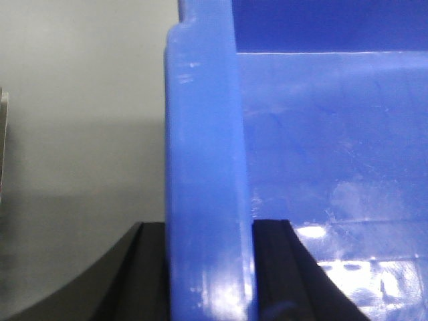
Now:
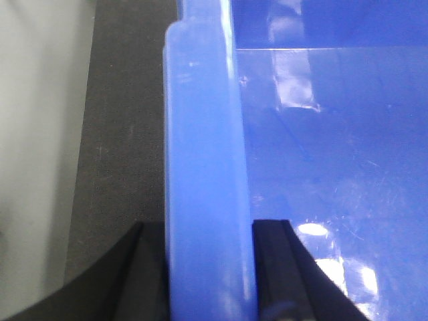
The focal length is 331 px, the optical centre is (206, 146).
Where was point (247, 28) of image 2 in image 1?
[248, 31]
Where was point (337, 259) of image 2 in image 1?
[335, 262]
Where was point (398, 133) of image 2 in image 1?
[397, 136]
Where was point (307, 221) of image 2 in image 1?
[305, 223]
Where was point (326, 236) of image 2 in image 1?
[324, 239]
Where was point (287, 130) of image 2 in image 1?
[287, 133]
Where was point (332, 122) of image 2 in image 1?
[331, 125]
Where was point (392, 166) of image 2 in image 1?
[391, 169]
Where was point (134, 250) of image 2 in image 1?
on the gripper
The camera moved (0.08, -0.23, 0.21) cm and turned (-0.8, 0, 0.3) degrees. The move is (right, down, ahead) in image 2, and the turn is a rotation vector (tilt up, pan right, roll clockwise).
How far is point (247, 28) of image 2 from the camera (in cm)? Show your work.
In image 1: (248, 31)
Lens distortion: small
Without the rotation = (248, 31) rotated by (0.8, 0, -0.3) degrees = (248, 26)
Disparity in y = 26 - 28 = -2 px, too small to triangulate
Depth by eye ~ 26.9 cm
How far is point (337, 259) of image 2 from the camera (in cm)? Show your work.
In image 1: (335, 262)
Lens distortion: small
Without the rotation = (335, 262) rotated by (0.8, 0, -0.3) degrees = (335, 256)
Disparity in y = 256 - 259 = -3 px, too small to triangulate
Depth by eye ~ 25.6 cm
